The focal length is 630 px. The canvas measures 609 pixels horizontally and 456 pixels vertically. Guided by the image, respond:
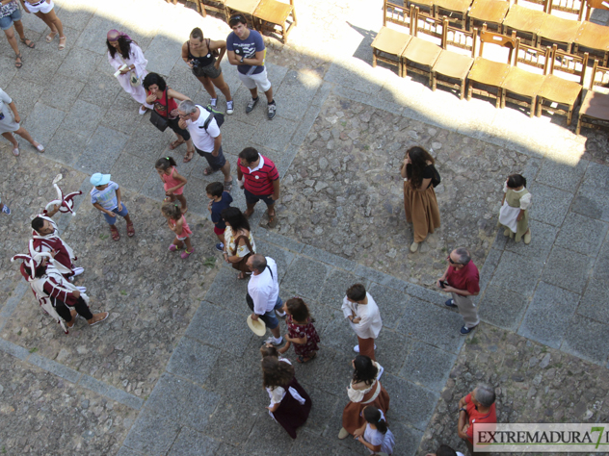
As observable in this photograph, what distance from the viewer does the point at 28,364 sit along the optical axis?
7192 mm

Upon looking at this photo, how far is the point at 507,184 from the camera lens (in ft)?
22.3

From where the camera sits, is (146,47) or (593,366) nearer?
(593,366)

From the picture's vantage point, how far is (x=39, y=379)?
7.08 meters

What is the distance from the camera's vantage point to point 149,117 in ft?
27.8

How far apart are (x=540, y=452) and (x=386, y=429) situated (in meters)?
1.71

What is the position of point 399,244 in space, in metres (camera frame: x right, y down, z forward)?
(1.13, 0.20, 7.57)

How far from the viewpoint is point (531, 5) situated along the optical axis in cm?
944

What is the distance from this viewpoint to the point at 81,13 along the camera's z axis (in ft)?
32.2

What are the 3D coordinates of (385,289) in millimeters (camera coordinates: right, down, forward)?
(933, 702, 7294)

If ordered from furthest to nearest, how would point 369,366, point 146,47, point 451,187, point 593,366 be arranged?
point 146,47 → point 451,187 → point 593,366 → point 369,366

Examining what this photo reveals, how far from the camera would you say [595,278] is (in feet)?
23.5

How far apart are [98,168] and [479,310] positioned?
17.1ft

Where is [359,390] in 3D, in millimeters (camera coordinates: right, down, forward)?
(496, 1460, 5715)

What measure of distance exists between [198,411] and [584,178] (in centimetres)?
535

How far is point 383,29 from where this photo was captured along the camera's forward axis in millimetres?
8871

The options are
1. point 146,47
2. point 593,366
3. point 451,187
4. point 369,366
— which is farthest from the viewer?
point 146,47

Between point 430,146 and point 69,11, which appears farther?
point 69,11

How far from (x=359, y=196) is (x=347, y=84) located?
6.19 ft

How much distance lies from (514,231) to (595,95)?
7.61 ft

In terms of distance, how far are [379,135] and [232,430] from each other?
4.18m

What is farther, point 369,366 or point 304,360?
point 304,360

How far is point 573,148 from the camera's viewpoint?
807cm
